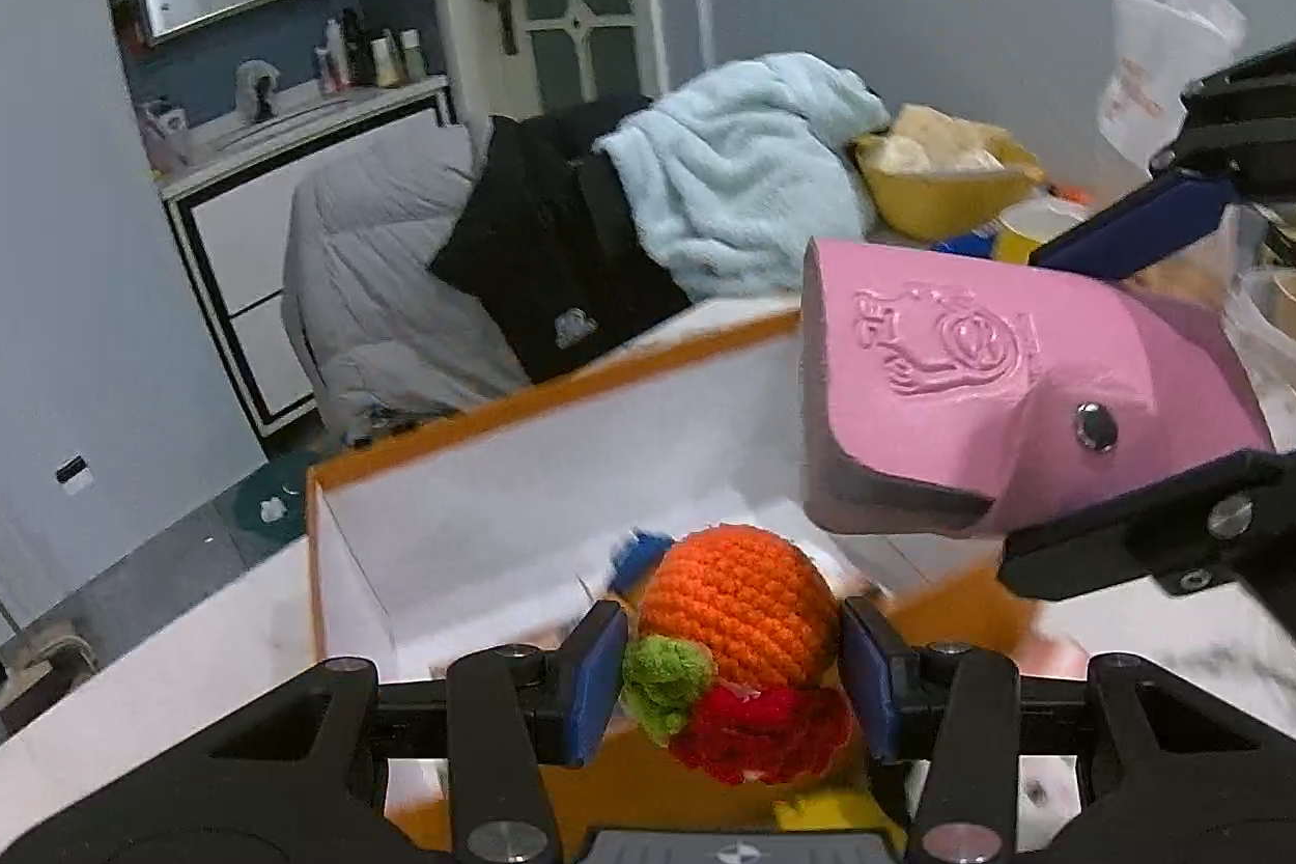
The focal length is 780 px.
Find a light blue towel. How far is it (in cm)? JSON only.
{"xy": [734, 170], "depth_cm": 69.8}
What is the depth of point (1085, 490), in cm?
11.6
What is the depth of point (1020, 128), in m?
0.856
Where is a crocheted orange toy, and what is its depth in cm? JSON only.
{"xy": [739, 619], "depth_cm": 14.0}
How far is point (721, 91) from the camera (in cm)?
73.6
